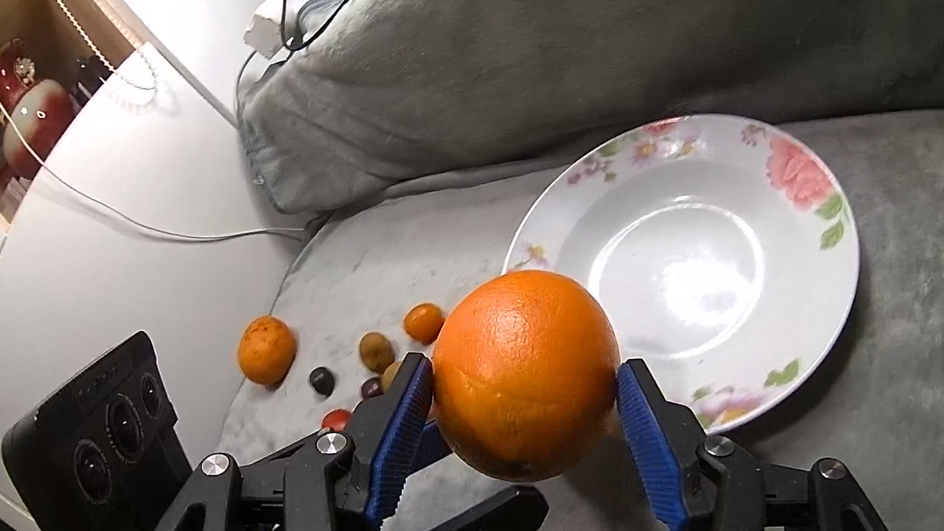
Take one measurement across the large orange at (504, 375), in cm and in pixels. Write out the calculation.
Physical size ≈ 5.4 cm
Edge pixels: (434, 375), (614, 375)
Size in the image = 614 - 434 = 180 px
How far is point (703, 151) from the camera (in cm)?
20.8
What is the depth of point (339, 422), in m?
0.243
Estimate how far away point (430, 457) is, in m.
0.146
